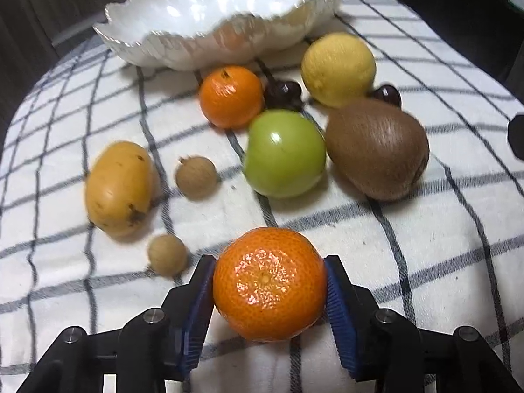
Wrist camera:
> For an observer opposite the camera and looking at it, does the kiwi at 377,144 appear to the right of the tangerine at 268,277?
no
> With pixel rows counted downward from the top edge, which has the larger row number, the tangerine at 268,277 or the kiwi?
the tangerine
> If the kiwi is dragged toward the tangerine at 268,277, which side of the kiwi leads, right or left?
left
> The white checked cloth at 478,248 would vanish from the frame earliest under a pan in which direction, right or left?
left
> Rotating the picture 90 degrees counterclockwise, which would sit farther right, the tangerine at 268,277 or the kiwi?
the tangerine
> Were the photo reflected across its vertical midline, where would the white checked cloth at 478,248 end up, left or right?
left
